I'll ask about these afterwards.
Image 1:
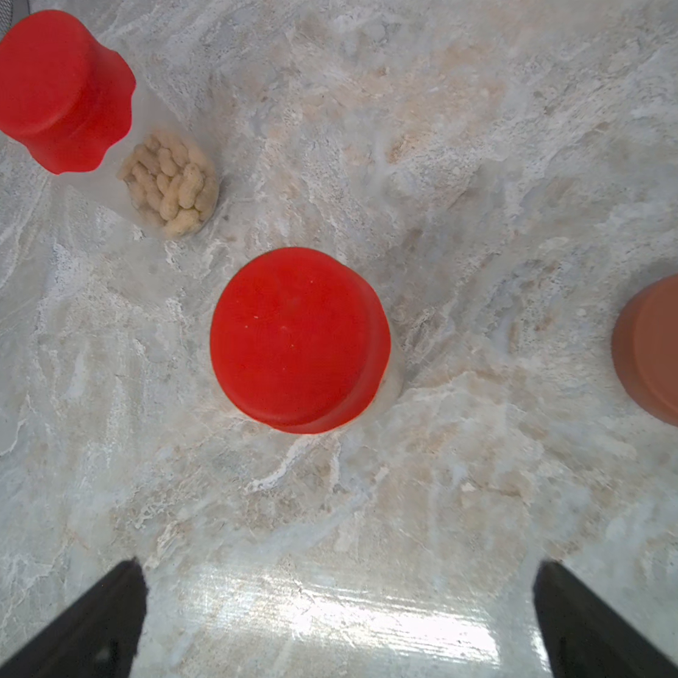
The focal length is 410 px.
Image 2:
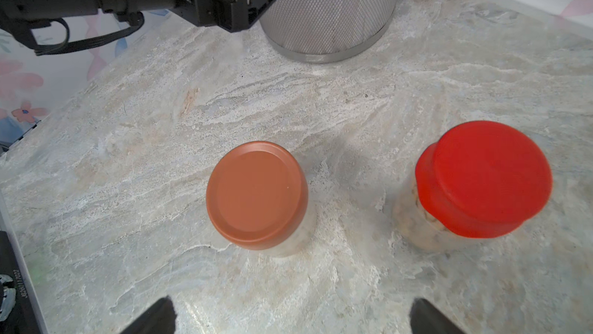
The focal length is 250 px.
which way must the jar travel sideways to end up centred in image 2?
left
